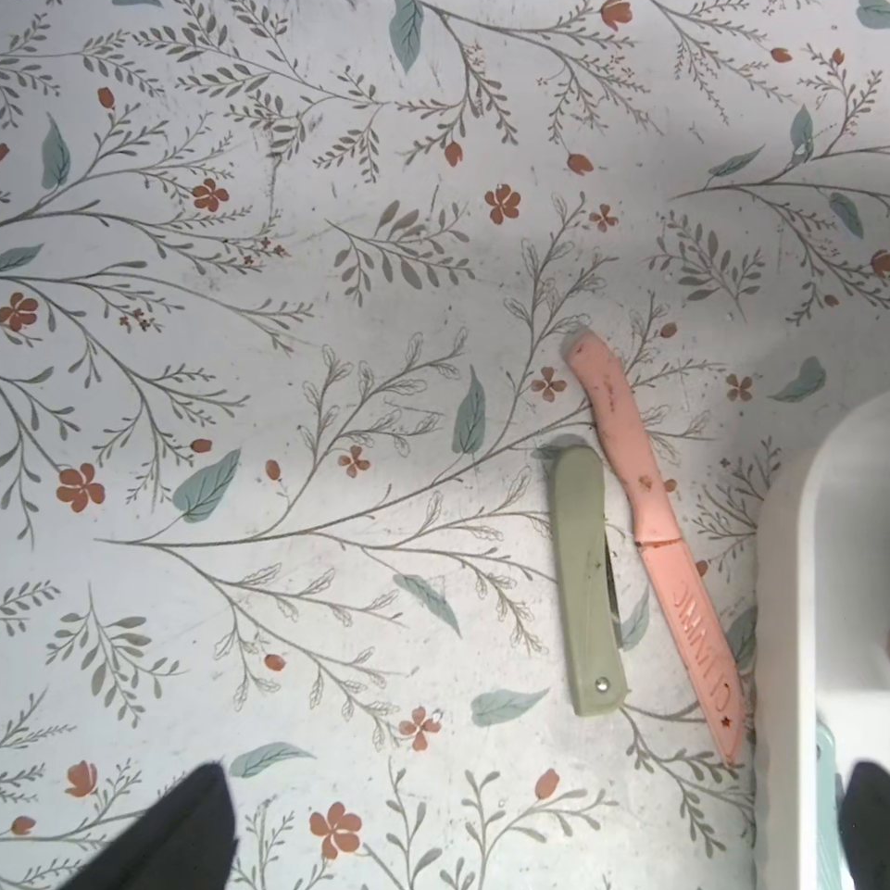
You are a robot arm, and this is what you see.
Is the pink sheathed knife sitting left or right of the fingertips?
right
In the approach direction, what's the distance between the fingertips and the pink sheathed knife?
roughly 5.9 inches
